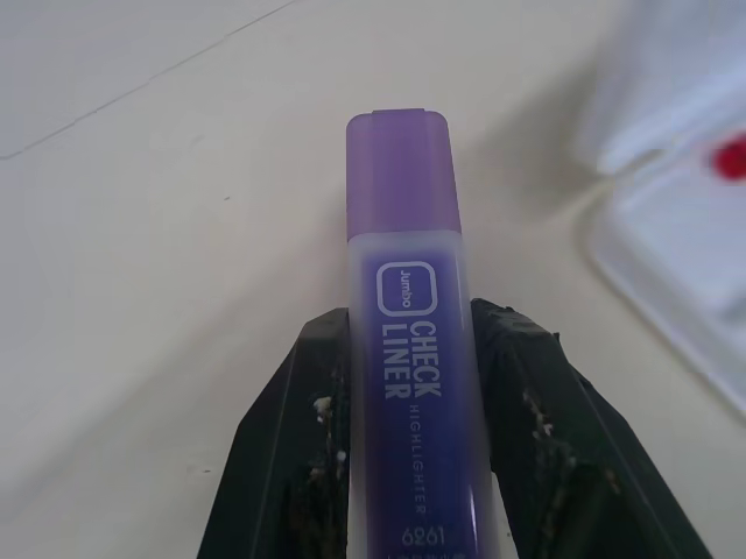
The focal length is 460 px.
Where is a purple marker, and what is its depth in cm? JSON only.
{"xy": [423, 466], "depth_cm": 7.4}
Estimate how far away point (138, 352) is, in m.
0.124
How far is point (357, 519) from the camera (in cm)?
7.4
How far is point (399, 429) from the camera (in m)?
0.076
